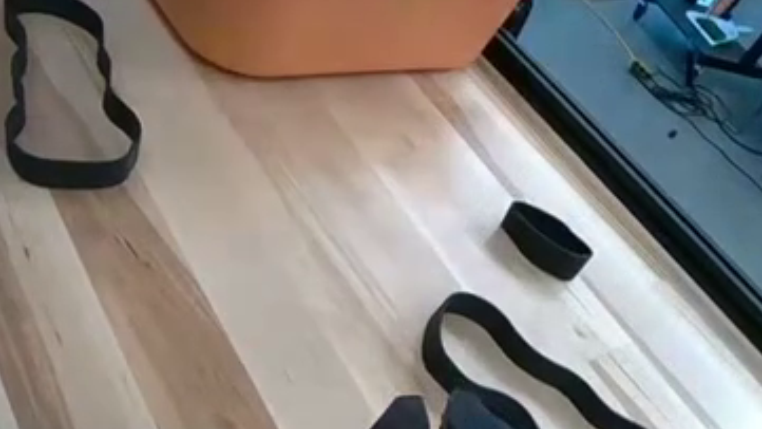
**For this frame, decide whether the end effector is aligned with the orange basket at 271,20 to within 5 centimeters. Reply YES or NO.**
NO

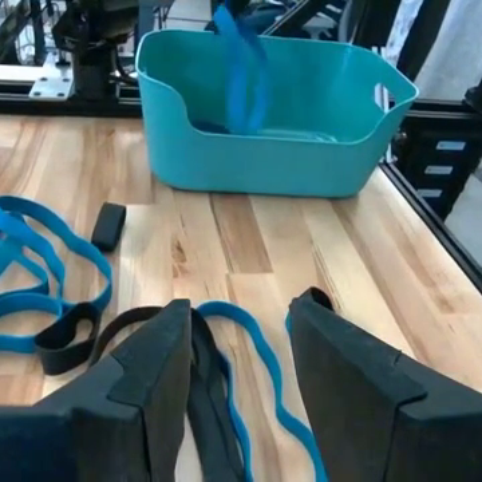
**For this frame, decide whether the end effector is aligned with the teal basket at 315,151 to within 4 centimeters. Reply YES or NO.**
NO

